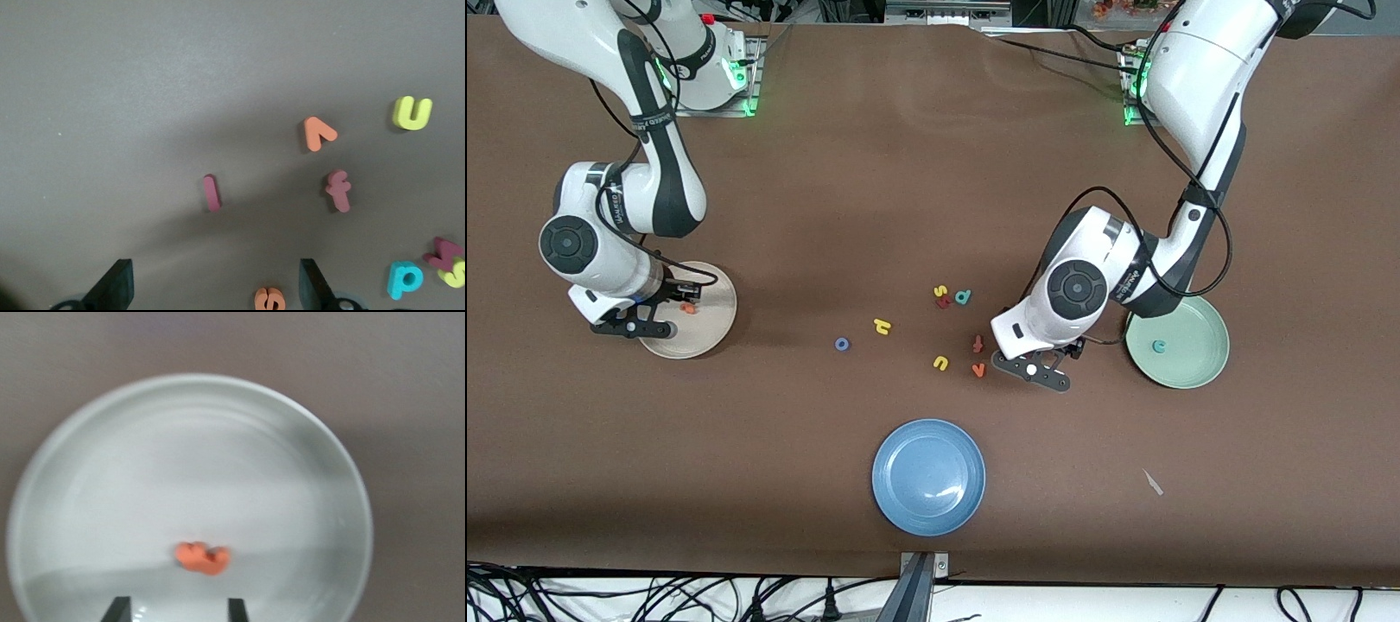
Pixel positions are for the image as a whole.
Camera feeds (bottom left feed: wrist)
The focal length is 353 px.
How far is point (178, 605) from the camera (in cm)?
22.4
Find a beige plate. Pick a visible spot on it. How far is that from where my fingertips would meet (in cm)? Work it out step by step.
Where the fingertips would meet: at (180, 618), depth ≈ 16.4 cm
Beige plate: at (310, 462), depth ≈ 19.7 cm
Forward = object depth - fingertip depth = 19.7 - 16.4 = 3.3 cm
Right of the fingertips ≈ 7.1 cm
Down from the fingertips ≈ -7.6 cm
Distance = sqrt(forward^2 + right^2 + down^2) = sqrt(3.3^2 + 7.1^2 + (-7.6)^2) = 10.9 cm
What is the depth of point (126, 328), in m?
0.183
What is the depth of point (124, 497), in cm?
20.2
